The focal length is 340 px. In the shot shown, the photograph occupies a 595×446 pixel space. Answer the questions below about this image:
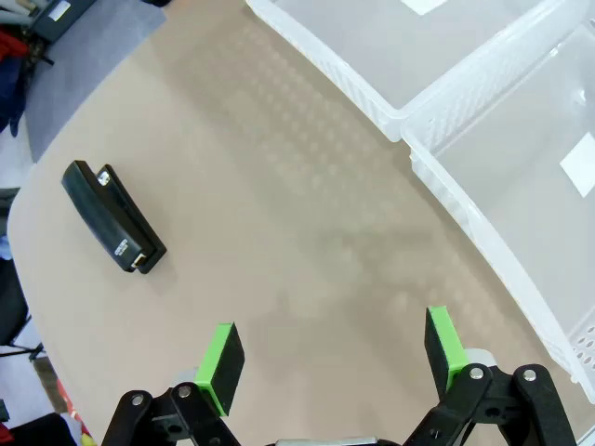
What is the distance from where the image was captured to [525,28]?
6.34 inches

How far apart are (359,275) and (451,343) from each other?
138 mm

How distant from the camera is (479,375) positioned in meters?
0.085

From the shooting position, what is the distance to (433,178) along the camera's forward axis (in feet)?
0.667

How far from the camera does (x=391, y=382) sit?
227mm

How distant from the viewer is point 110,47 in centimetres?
160.3

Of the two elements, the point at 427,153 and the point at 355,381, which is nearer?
the point at 427,153

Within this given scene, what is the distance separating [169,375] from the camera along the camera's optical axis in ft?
0.883

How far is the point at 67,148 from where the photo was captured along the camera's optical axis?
0.330 m

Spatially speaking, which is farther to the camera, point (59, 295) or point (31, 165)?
point (31, 165)

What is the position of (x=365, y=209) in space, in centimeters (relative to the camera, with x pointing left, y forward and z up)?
(-4.9, 24.6, 1.4)

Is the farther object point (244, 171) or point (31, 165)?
point (31, 165)

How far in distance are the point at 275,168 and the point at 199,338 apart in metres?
0.155

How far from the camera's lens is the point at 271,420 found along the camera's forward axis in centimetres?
24.5

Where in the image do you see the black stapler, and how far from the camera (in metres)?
[114,218], 0.248 metres

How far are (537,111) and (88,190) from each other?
0.382m

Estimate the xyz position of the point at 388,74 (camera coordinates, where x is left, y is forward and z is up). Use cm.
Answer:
(-7.2, 24.9, 12.5)

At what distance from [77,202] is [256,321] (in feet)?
0.609
